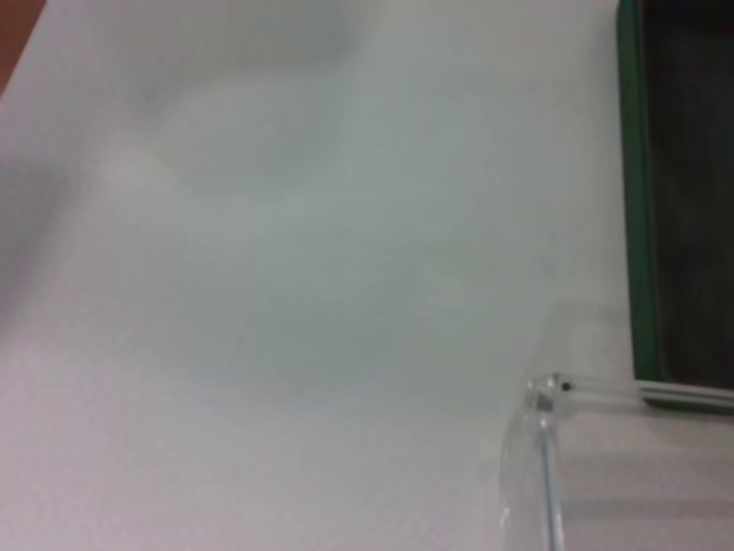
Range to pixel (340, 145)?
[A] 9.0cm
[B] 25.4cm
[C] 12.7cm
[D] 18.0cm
[B]
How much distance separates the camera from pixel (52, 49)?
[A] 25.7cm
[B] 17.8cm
[A]
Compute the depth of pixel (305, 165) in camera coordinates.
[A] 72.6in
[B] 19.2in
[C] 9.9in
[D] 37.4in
[C]
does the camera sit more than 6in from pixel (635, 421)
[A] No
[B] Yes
[B]
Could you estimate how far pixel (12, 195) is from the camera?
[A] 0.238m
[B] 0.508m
[A]
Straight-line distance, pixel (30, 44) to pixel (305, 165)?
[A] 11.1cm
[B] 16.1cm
[A]
